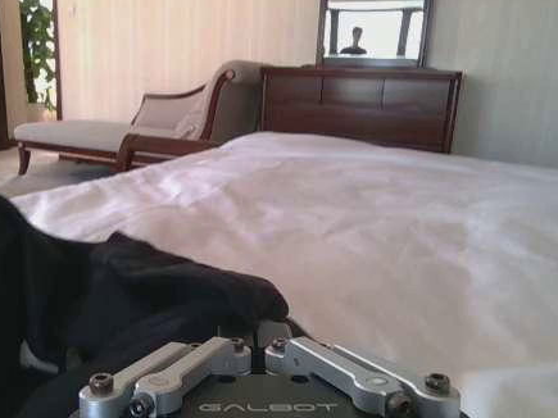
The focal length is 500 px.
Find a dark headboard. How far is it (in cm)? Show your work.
Pixel: (404, 109)
Edges: (263, 93), (456, 113)
Apparent span = √((456 − 263)² + (113 − 93)²) = 194 px
Physical span ≈ 113.0 cm
Distance from the camera = focal length × physical span / apparent span = 500 × 113.0 / 194 = 291.2 cm
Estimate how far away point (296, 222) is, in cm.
69.9
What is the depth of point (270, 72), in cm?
313.5
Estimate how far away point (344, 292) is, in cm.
48.7
